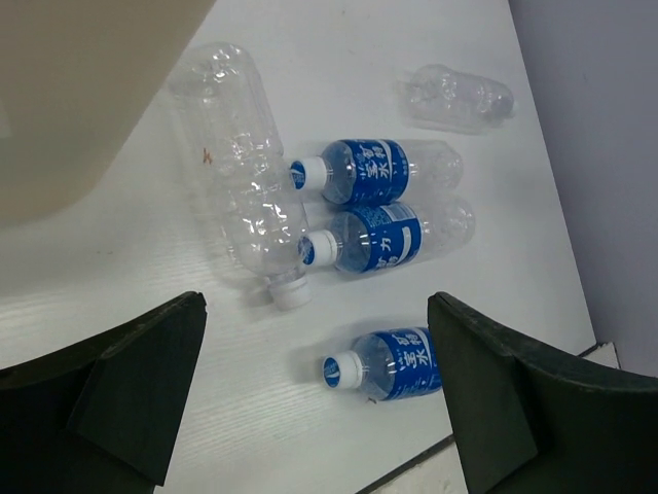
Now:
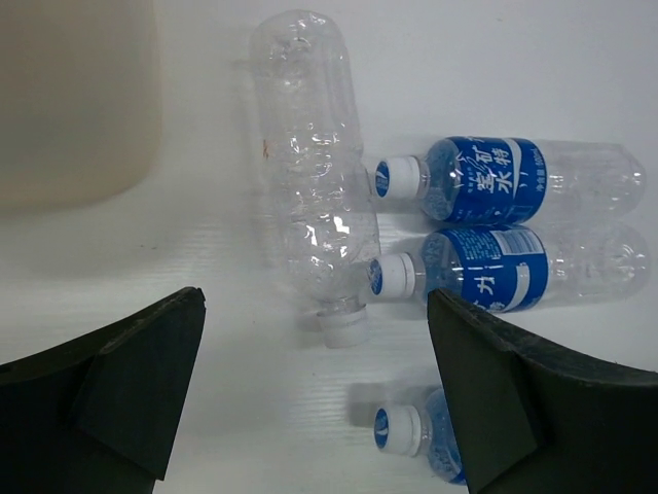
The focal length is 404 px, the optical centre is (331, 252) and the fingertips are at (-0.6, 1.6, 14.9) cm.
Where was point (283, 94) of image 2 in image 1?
[218, 110]
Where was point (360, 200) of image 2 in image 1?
[291, 190]
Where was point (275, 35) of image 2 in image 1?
[201, 63]
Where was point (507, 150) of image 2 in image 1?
[381, 147]
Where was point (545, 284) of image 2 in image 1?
[420, 240]
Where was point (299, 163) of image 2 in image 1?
[243, 164]
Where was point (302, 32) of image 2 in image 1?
[225, 59]
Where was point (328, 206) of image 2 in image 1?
[270, 197]
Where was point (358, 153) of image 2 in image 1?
[280, 155]
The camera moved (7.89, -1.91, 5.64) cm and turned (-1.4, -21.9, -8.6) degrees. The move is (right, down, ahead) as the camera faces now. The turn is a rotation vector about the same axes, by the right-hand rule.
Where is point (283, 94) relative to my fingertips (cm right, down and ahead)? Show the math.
Match in image 1: (218, 110)
Lens distortion: small
Corrected for the turn = (218, 110) rotated by (1.4, 21.9, 8.6) degrees = (397, 98)
Shift in x = 397 − 283 = 114 px
Pixels from centre = 397 − 331 = 66 px
Depth = (focal length × move right − pixels from centre × move ahead) / shift = (404 × 7.89 − 66 × 5.64) / 114 = (3187.56 − 372.24) / 114 = 2815.32 / 114 = 24.7 cm
Right of the camera ≈ -3.0 cm
Down from the camera ≈ -9.8 cm
Offset = (right, down, depth) − fingertips = (-3.0, -9.8, 24.7) − (-0.6, 1.6, 14.9) = (-2.4, -11.4, 9.8) cm
If I closed now, would that point be between the fingertips? no
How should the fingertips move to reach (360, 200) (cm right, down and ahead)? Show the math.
Match in image 1: (291, 190)
Lens distortion: small
Corrected for the turn = (291, 190) rotated by (1.4, 21.9, 8.6) degrees = (460, 184)
Shift in x = 460 − 360 = 100 px
Pixels from centre = 460 − 331 = 129 px
Depth = (focal length × move right − pixels from centre × move ahead) / shift = (404 × 7.89 − 129 × 5.64) / 100 = (3187.56 − 727.56) / 100 = 2460 / 100 = 24.6 cm
Right of the camera = (x − centre x) × depth / focal length = (360 − 331) × 24.6 / 404 = 1.8 cm
Down from the camera = (y − centre y) × depth / focal length = (200 − 252) × 24.6 / 404 = -3.2 cm
Offset = (right, down, depth) − fingertips = (1.8, -3.2, 24.6) − (-0.6, 1.6, 14.9) = (2.4, -4.8, 9.7) cm
If I closed now, would that point be between the fingertips? no
